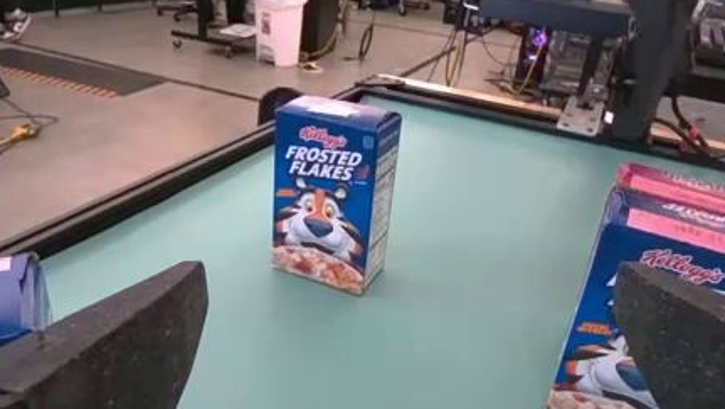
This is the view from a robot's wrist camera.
- between the surface at column 542, row 116 and the surface at column 268, row 229 which is further from camera
- the surface at column 542, row 116
- Could you work out the distance between the surface at column 238, row 320 and the surface at column 268, row 229? A rough figure will do.
- 0.12 m
- Check the photo: how much farther is the surface at column 132, row 7 than the surface at column 142, row 251? A rough figure will do.
- 5.81 m
